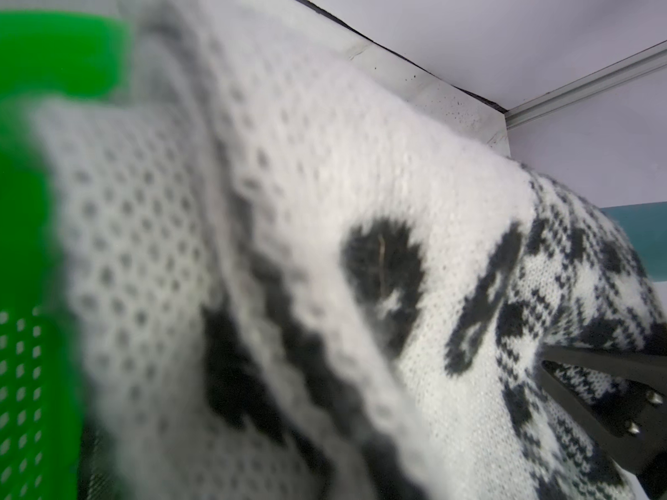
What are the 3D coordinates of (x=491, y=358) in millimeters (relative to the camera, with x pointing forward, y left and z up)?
(151, -82, -53)

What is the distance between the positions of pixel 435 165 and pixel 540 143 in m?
0.661

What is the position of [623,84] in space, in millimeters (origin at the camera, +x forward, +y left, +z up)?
(494, -485, 260)

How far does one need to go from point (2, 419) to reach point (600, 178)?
2.650ft

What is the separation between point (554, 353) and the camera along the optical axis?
18.9 centimetres

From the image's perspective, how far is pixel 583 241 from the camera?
17.7 centimetres

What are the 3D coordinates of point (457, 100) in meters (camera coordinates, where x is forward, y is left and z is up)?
(0.423, -0.183, 0.208)

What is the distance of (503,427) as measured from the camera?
0.158m

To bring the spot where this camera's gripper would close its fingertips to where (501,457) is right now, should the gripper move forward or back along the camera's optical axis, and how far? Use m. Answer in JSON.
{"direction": "forward", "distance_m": 0.057}

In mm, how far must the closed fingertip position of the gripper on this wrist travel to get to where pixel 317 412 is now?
44

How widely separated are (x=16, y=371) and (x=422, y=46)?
16.15 inches

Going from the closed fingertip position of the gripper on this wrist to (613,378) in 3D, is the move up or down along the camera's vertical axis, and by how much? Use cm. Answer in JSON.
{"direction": "down", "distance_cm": 2.6}

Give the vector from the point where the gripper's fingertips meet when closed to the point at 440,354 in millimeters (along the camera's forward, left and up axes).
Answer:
(24, -50, 9)

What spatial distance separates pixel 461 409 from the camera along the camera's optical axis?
13.4cm

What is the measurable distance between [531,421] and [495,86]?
46.0cm

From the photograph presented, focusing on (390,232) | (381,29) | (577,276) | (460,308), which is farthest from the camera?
(381,29)

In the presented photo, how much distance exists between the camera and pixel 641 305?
18.9 centimetres

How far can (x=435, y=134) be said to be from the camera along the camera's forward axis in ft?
0.288

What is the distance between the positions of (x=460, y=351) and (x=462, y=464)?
48 millimetres

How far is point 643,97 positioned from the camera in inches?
19.28

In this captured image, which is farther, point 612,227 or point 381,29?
point 381,29

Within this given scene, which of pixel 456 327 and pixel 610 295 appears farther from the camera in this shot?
pixel 610 295

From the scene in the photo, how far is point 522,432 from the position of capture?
0.554 feet

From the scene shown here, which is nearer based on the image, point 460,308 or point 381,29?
point 460,308

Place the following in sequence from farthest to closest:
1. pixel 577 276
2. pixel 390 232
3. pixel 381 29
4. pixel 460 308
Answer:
1. pixel 381 29
2. pixel 577 276
3. pixel 460 308
4. pixel 390 232

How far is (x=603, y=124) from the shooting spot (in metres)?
0.530

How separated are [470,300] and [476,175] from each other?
0.048m
